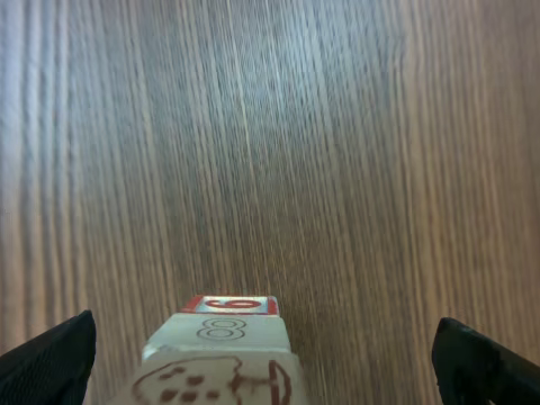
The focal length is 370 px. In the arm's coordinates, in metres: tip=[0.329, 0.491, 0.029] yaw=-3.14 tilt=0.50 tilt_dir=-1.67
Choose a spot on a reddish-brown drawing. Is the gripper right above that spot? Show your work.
Reddish-brown drawing: pixel (196, 380)
Spot straight below the gripper: (263, 335)
Offset right in the image: about -0.013 m
Offset up in the image: about 0.003 m
Image right, in the arm's axes = (cos(yaw), sin(yaw)) = (cos(-3.14), sin(-3.14)) = (-1.000, -0.002)
Image up, in the arm's axes = (-sin(yaw), cos(yaw)) = (0.002, -1.000)
Move = offset right * image right + offset up * image up = -0.013 * (-1.000, -0.002) + 0.003 * (0.002, -1.000) = (0.013, -0.003) m
Goal = tip + move = (0.329, 0.491) + (0.013, -0.003) = (0.342, 0.488) m
Length of the move = sqrt(0.013^2 + (-0.003)^2) = 0.013 m
Lined up (within 0.02 m)? 0.013 < 0.02, so yes
